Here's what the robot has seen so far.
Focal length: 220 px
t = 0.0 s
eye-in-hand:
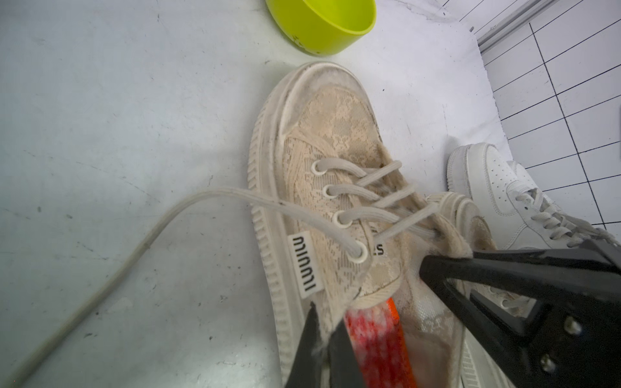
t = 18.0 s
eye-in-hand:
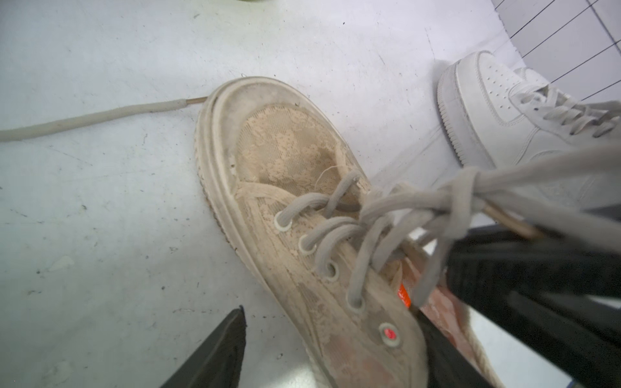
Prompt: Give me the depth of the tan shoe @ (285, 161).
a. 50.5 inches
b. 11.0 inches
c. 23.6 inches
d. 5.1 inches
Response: d

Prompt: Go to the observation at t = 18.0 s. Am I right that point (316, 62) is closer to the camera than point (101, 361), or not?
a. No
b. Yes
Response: a

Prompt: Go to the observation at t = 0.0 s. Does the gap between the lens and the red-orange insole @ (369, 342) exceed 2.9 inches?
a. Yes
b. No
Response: a

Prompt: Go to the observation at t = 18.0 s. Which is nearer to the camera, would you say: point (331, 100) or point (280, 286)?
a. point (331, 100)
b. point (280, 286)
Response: b

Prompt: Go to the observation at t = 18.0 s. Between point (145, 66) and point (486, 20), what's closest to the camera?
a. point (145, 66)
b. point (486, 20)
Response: a

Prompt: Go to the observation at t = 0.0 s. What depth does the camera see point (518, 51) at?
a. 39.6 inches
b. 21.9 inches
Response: b

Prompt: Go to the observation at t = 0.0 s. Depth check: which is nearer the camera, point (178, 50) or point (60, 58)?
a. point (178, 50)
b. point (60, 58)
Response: b

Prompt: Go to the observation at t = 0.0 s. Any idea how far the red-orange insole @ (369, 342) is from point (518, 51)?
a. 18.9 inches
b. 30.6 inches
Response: b

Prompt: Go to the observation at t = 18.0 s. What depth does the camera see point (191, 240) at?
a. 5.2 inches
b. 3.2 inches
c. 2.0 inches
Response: a

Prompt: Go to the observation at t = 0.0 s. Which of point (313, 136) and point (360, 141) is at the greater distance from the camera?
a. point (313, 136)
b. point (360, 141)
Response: b

